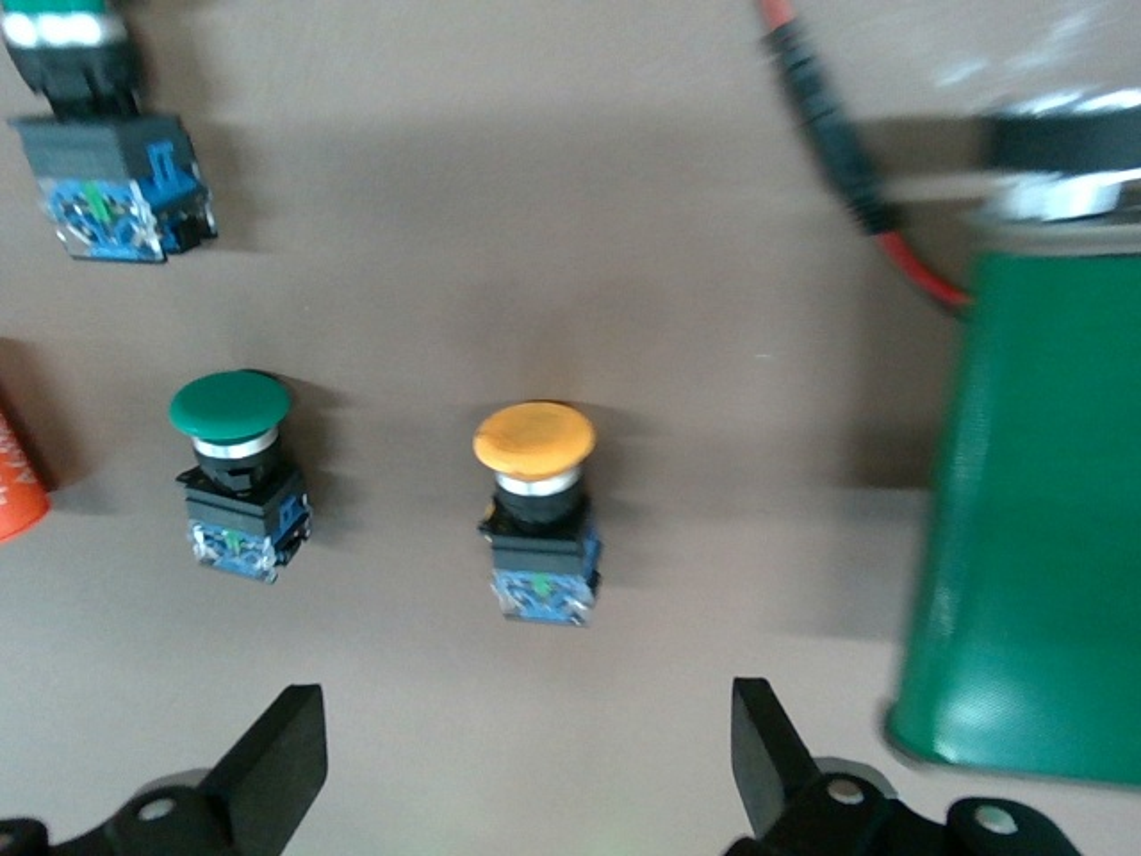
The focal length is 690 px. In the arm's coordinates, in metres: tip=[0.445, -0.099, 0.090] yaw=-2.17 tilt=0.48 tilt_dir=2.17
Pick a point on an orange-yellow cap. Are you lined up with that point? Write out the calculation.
Orange-yellow cap: at (532, 441)
Spot straight below the gripper: (599, 462)
Gap right in the image ≈ -0.018 m
Gap up in the image ≈ 0.021 m
Image right, in the arm's axes = (cos(yaw), sin(yaw)) = (cos(-2.17), sin(-2.17)) = (-0.564, -0.826)
Image up, in the arm's axes = (-sin(yaw), cos(yaw)) = (0.826, -0.564)
Move = gap right × image right + gap up × image up = -0.018 × (-0.564, -0.826) + 0.021 × (0.826, -0.564) = (0.027, 0.003) m
Goal = tip + move = (0.445, -0.099) + (0.027, 0.003) = (0.472, -0.096) m
Distance to move = √(0.027² + 0.003²) = 0.027 m
Lined up (within 0.02 m)? 0.027 ≥ 0.02, so no
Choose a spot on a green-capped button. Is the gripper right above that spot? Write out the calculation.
Green-capped button: at (223, 409)
Spot straight below the gripper: (599, 462)
Gap right in the image ≈ -0.129 m
Gap up in the image ≈ 0.026 m
Image right, in the arm's axes = (cos(yaw), sin(yaw)) = (cos(-2.17), sin(-2.17)) = (-0.564, -0.826)
Image up, in the arm's axes = (-sin(yaw), cos(yaw)) = (0.826, -0.564)
Move = gap right × image right + gap up × image up = -0.129 × (-0.564, -0.826) + 0.026 × (0.826, -0.564) = (0.094, 0.092) m
Goal = tip + move = (0.445, -0.099) + (0.094, 0.092) = (0.539, -0.007) m
Distance to move = √(0.094² + 0.092²) = 0.132 m
Lined up (within 0.02 m)? 0.132 ≥ 0.02, so no
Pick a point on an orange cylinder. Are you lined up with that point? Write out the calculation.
Orange cylinder: at (25, 503)
Spot straight below the gripper: (599, 462)
Gap right in the image ≈ -0.239 m
Gap up in the image ≈ -0.029 m
Image right, in the arm's axes = (cos(yaw), sin(yaw)) = (cos(-2.17), sin(-2.17)) = (-0.564, -0.826)
Image up, in the arm's axes = (-sin(yaw), cos(yaw)) = (0.826, -0.564)
Move = gap right × image right + gap up × image up = -0.239 × (-0.564, -0.826) + (-0.029) × (0.826, -0.564) = (0.111, 0.214) m
Goal = tip + move = (0.445, -0.099) + (0.111, 0.214) = (0.556, 0.115) m
Distance to move = √(0.111² + 0.214²) = 0.241 m
Lined up (within 0.02 m)? 0.241 ≥ 0.02, so no
